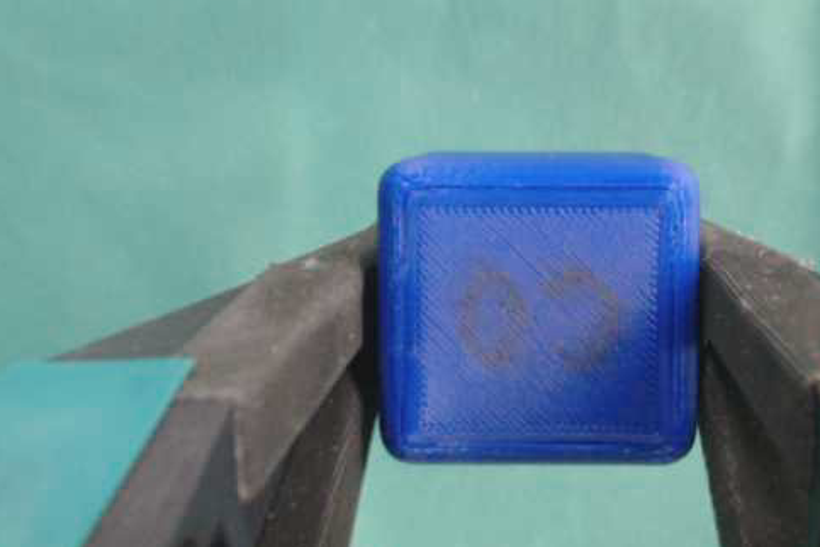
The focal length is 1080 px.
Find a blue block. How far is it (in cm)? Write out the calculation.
Position in the image: (539, 311)
Edges: (379, 308), (696, 308)
Span in pixels = 696 − 379 = 317 px
Actual span ≈ 3.9 cm
Depth = focal length × actual span / span in pixels = 1080 × 3.9 / 317 = 13.3 cm
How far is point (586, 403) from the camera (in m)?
0.13
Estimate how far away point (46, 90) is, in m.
0.27
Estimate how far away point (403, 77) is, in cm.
27.2
